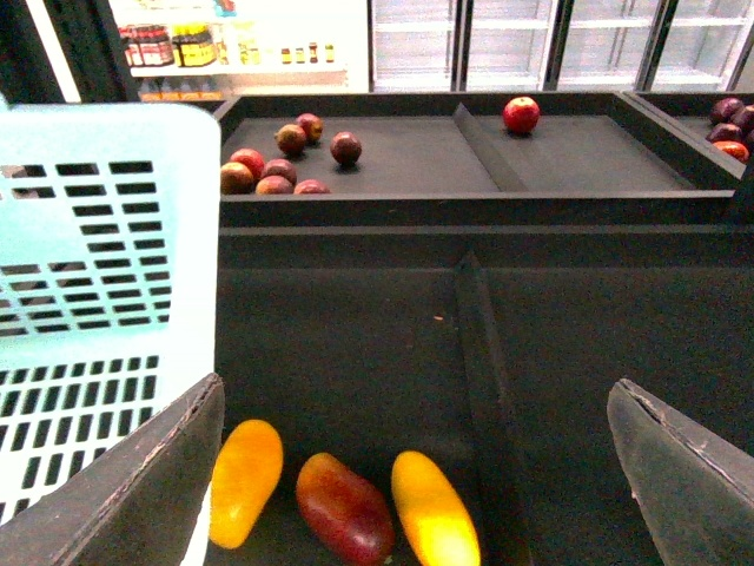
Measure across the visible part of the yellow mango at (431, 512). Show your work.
Actual span ~ 6.0 cm
Opposite edges: (402, 526), (461, 499)
Apparent span = sqrt((461 - 402)**2 + (526 - 499)**2) = 65 px
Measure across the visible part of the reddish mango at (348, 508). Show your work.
Actual span ~ 6.7 cm
Opposite edges: (318, 538), (372, 485)
Apparent span = sqrt((372 - 318)**2 + (538 - 485)**2) = 76 px
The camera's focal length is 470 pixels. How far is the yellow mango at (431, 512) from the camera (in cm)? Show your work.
Distance = focal length * actual span / apparent span = 470 * 6.0 / 65 = 43.4 cm
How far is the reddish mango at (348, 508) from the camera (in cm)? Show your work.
Distance = focal length * actual span / apparent span = 470 * 6.7 / 76 = 41.4 cm
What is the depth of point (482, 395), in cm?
57.3
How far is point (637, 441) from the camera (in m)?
0.089
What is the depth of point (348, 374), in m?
0.622
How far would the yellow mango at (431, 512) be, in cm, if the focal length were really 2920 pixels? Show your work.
Distance = focal length * actual span / apparent span = 2920 * 6.0 / 65 = 269.5 cm
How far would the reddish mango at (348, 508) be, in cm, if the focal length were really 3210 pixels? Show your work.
Distance = focal length * actual span / apparent span = 3210 * 6.7 / 76 = 283.0 cm
